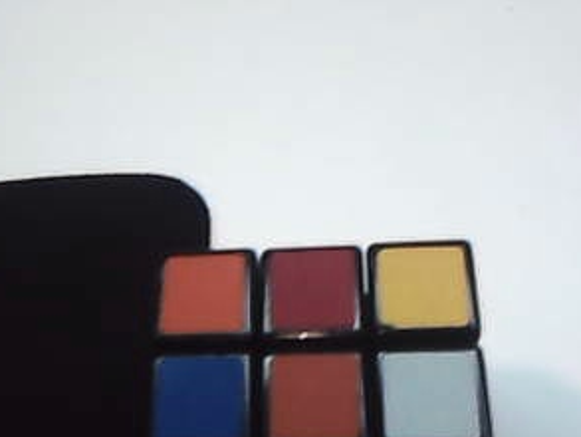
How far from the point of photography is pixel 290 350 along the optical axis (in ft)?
0.510

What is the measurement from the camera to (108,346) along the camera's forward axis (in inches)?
8.49

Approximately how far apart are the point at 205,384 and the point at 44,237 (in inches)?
3.78

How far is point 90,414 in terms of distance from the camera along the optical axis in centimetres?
20.8

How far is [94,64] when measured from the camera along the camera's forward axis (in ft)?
0.855

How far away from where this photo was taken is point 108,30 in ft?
0.873

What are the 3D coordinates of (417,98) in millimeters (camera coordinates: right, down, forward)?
(34, -32, 244)

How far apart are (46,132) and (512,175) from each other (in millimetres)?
127

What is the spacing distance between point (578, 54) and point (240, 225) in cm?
10.1

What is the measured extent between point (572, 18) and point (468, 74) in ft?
0.108

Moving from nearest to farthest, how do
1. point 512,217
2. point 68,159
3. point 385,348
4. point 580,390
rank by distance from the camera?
point 385,348 < point 580,390 < point 512,217 < point 68,159

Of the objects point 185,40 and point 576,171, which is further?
point 185,40

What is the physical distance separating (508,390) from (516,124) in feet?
0.233

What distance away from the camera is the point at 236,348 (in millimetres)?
156

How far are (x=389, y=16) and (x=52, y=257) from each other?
11.5cm

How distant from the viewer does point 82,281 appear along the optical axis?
225 millimetres

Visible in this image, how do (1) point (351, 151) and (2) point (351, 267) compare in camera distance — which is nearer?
(2) point (351, 267)

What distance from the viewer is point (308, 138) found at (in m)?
0.242

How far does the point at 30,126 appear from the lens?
0.252m

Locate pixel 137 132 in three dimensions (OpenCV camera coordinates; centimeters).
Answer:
(-4.2, -2.4, 24.8)

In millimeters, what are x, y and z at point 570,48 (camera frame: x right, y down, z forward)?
(75, -45, 247)

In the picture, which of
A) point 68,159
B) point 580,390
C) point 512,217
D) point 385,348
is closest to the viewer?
point 385,348

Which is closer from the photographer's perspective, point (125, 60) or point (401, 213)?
point (401, 213)
